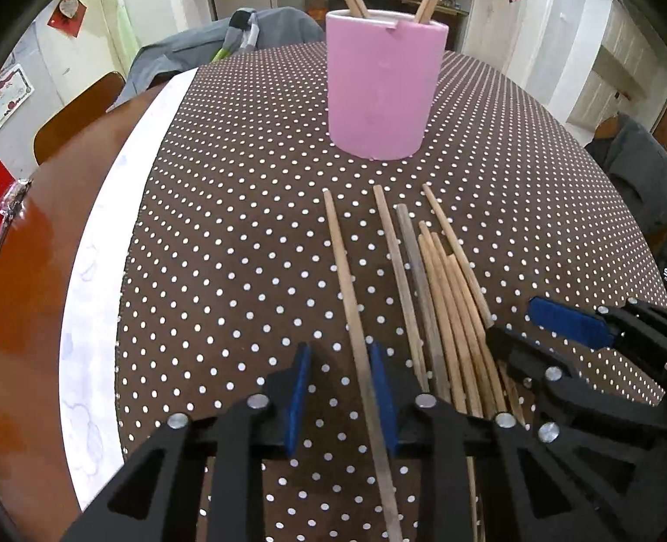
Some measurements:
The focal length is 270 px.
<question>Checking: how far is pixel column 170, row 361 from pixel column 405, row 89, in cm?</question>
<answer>21</answer>
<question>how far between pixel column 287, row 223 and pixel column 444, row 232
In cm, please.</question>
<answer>10</answer>
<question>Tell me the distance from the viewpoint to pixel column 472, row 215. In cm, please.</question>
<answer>17</answer>
